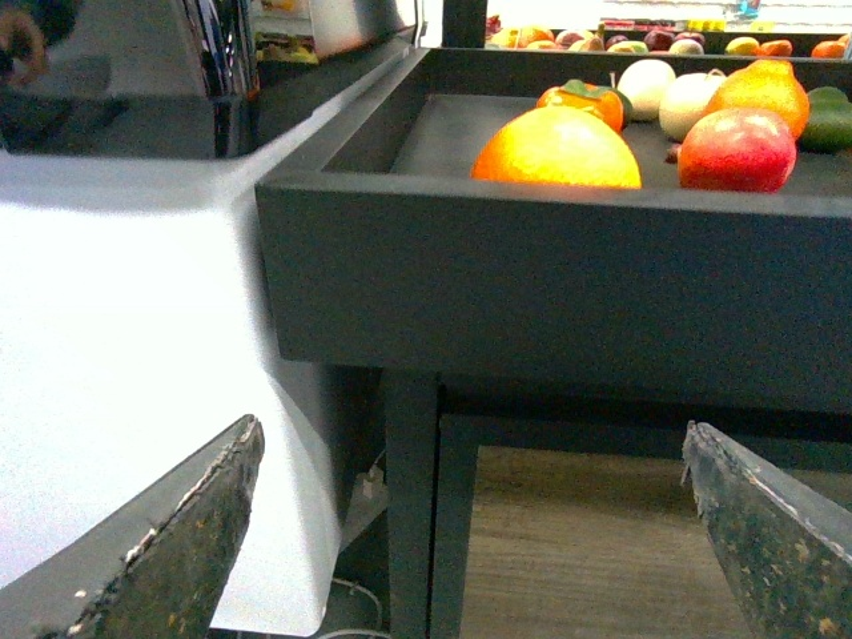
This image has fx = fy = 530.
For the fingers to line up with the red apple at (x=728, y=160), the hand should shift 19 cm to the right.
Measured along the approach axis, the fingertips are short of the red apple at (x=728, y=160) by 27 cm.
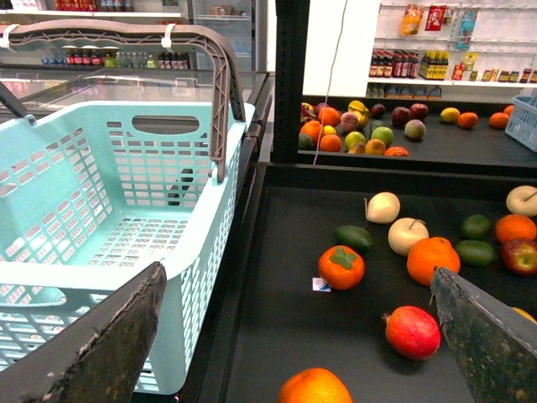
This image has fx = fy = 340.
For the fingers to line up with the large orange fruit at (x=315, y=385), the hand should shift 5 cm to the right.
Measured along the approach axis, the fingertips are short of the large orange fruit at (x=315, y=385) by 17 cm.
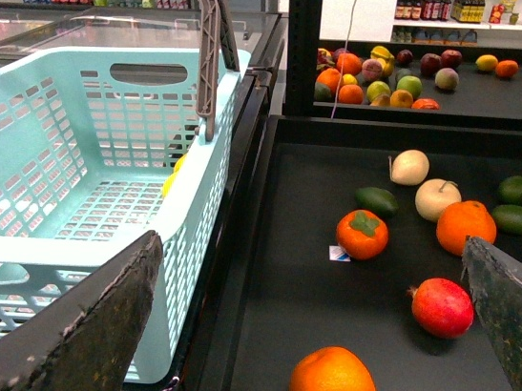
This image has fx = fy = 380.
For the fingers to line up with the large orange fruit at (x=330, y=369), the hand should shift 5 cm to the right.
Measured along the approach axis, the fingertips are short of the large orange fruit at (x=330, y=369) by 17 cm.
